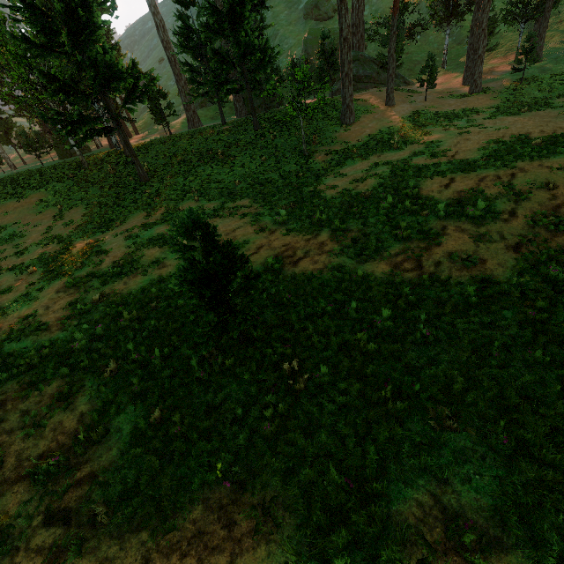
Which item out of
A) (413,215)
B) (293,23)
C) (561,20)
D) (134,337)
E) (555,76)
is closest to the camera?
(134,337)

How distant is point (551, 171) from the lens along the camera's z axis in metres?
10.9

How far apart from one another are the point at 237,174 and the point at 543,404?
65.7ft

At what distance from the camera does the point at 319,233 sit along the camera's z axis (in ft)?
37.4

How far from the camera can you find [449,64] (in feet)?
122

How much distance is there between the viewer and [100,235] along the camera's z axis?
17000 millimetres

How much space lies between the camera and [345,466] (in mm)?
4332

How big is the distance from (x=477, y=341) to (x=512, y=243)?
4596mm

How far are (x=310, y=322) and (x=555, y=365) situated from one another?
4853 mm

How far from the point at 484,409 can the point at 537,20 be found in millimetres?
44701

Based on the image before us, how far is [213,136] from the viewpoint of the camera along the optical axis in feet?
85.0

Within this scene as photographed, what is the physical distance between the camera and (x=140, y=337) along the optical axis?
8234 mm

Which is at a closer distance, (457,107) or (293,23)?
(457,107)

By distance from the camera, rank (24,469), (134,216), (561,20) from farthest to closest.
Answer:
(561,20) > (134,216) > (24,469)

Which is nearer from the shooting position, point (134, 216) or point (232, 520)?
point (232, 520)

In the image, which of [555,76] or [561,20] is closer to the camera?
[555,76]

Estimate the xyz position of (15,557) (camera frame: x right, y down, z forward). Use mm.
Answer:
(-4187, 4326, 4430)

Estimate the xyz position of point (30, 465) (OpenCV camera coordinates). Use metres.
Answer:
(-5.07, 3.70, 5.68)

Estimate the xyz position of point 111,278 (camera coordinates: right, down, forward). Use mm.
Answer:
(-7096, -128, 11734)

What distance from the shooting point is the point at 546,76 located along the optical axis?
2503 centimetres

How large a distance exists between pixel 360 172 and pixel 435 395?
14.3 metres

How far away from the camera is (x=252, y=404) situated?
224 inches

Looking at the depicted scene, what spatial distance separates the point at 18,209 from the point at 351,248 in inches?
1031
